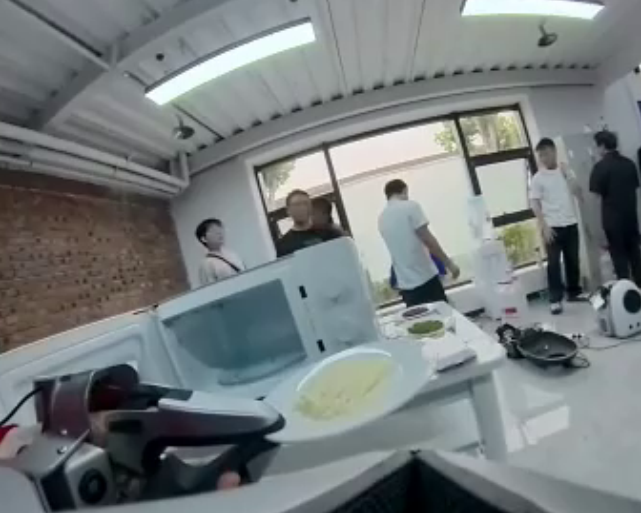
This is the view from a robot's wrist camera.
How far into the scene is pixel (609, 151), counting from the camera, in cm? approximately 150.1 cm
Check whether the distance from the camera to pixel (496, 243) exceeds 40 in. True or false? true
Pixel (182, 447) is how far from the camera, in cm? approximately 13.3 cm
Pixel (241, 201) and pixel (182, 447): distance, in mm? approximately 3259 mm
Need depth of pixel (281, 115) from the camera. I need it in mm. approximately 3083 mm
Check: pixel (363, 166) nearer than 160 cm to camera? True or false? false
